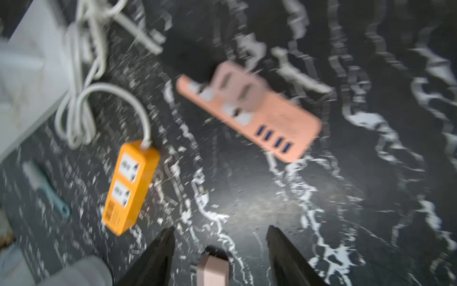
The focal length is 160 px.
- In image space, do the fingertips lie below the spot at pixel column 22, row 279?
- no
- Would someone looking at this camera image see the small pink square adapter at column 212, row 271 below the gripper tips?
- yes
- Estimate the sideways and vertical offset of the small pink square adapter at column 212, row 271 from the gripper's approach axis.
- 0.6 inches left; 6.6 inches down
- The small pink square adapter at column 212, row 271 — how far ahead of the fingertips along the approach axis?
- around 2.6 inches
